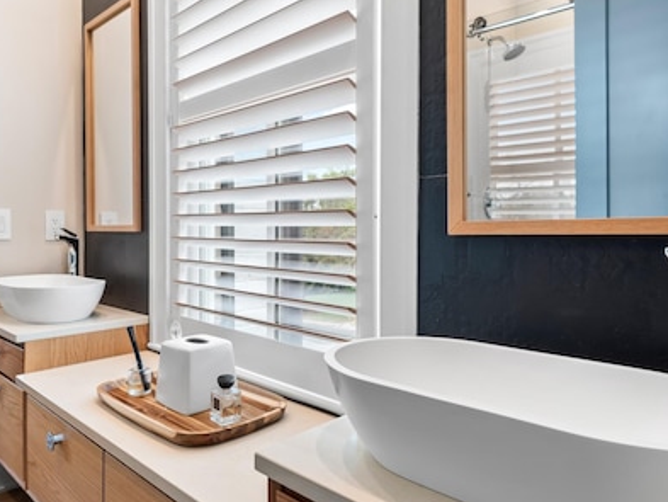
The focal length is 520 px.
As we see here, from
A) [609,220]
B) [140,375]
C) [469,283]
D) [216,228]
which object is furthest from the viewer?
[216,228]

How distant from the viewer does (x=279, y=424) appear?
1.19 m

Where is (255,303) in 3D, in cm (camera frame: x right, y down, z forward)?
(-24, 16, 153)

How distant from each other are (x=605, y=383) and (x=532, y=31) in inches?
24.7

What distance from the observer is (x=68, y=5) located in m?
2.22

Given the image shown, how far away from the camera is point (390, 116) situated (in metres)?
1.19

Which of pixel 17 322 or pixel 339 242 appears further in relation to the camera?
pixel 17 322

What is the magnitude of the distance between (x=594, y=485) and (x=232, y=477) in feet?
2.03

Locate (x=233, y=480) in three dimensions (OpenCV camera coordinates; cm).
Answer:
(-18, 41, 91)

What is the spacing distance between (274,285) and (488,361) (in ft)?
2.30

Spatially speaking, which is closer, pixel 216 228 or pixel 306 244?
pixel 306 244

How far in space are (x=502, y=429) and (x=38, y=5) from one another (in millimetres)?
2444

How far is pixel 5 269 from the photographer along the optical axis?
2.01 meters

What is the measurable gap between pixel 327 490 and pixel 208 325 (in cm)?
109

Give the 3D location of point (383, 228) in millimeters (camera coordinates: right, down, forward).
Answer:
(106, -48, 1201)

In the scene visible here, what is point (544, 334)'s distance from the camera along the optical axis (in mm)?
984

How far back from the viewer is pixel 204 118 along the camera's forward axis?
5.31 ft

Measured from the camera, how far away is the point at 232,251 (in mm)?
1642

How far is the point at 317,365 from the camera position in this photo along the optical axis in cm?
133

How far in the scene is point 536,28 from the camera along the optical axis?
101cm

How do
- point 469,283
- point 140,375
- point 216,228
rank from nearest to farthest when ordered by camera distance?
1. point 469,283
2. point 140,375
3. point 216,228

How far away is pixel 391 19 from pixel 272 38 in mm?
396

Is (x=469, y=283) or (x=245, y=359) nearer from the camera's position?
(x=469, y=283)
